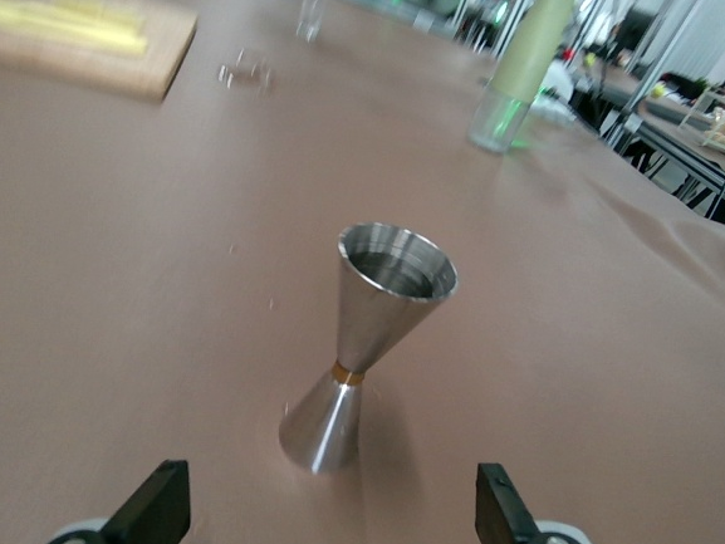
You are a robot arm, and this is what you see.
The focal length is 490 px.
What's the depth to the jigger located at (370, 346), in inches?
7.7 inches.
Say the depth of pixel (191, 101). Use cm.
53.6 centimetres.
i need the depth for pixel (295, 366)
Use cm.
27.9 centimetres.
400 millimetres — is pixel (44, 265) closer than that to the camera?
Yes.
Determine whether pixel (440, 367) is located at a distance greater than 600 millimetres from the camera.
No.
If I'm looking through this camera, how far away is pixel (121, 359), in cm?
24.4 centimetres.
